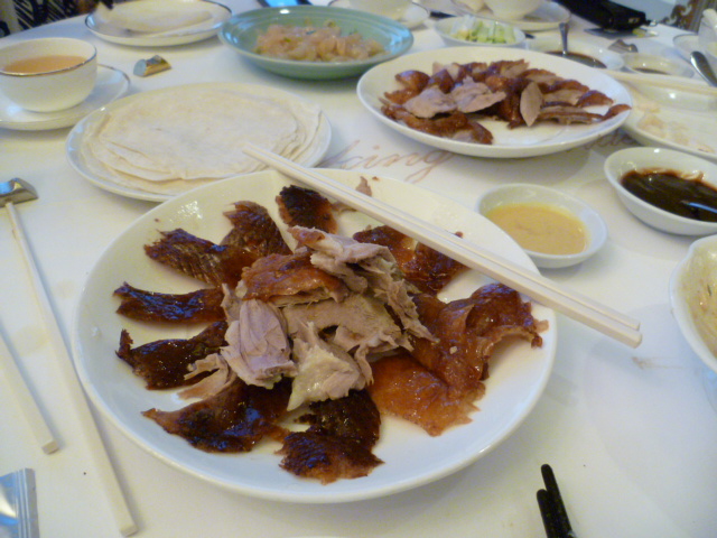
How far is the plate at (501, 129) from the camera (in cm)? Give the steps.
Opposite edges: (361, 102), (632, 102)
Real size ~ 26.4 cm
Size in the image = 632 - 361 = 271 px
Focal length ~ 580 px
Distance = focal length * real size / size in the image = 580 * 26.4 / 271 = 56.5 cm
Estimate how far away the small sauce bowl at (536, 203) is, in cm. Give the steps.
Opposite edges: (505, 185), (586, 260)
Real size ~ 7.5 cm
Size in the image = sqrt((586 - 505)**2 + (260 - 185)**2) = 110 px
Distance = focal length * real size / size in the image = 580 * 7.5 / 110 = 39.5 cm
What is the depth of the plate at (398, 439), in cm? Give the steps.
Opposite edges: (74, 333), (557, 333)
Real size ~ 27.1 cm
Size in the image = 557 - 74 = 483 px
Distance = focal length * real size / size in the image = 580 * 27.1 / 483 = 32.5 cm
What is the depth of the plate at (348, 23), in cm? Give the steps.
Opposite edges: (220, 38), (413, 38)
Real size ~ 22.2 cm
Size in the image = 413 - 220 = 193 px
Distance = focal length * real size / size in the image = 580 * 22.2 / 193 = 66.7 cm
